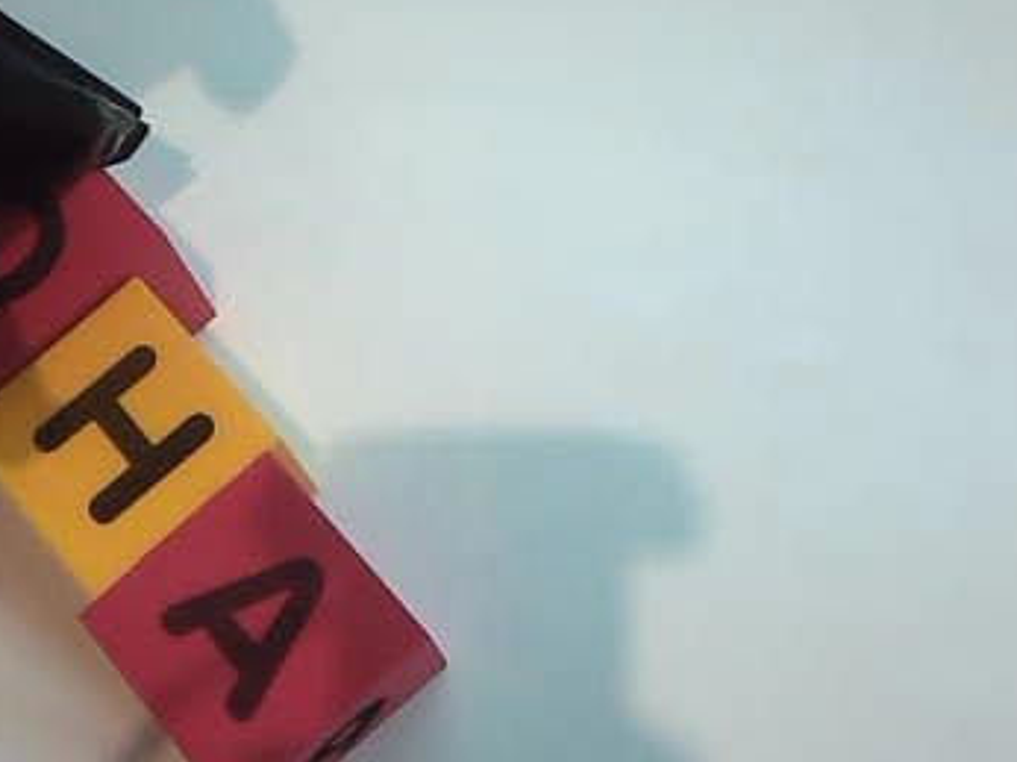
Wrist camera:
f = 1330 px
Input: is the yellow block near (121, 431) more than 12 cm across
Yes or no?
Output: no
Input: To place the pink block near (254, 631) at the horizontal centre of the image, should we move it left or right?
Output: right
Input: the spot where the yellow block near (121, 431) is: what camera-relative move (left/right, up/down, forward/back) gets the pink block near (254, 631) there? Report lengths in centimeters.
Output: left 2.8; up 3.8; forward 1.7
